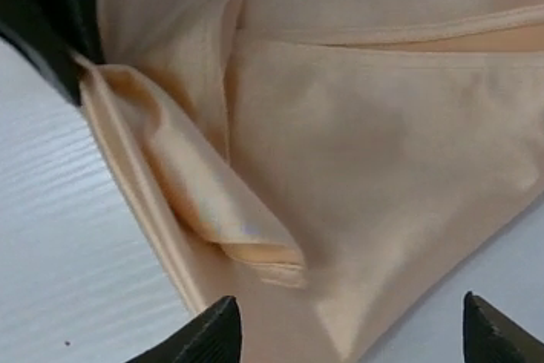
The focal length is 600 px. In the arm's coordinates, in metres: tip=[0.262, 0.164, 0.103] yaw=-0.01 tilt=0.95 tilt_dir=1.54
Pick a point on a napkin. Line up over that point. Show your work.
Napkin: pixel (405, 143)
Where the gripper would land: (343, 307)
Error right in the image ~ 0.025 m
Error up in the image ~ 0.066 m
Image right, in the arm's axes = (cos(yaw), sin(yaw)) = (cos(-0.01), sin(-0.01)) = (1.000, -0.010)
Image up, in the arm's axes = (-sin(yaw), cos(yaw)) = (0.010, 1.000)
Move = error right * image right + error up * image up = 0.025 * (1.000, -0.010) + 0.066 * (0.010, 1.000) = (0.026, 0.066) m
Target = tip + move = (0.262, 0.164) + (0.026, 0.066) = (0.288, 0.230) m
Distance to move = sqrt(0.026**2 + 0.066**2) = 0.071 m
Lined up before moving (within 0.02 m)? 0.071 >= 0.02, so no
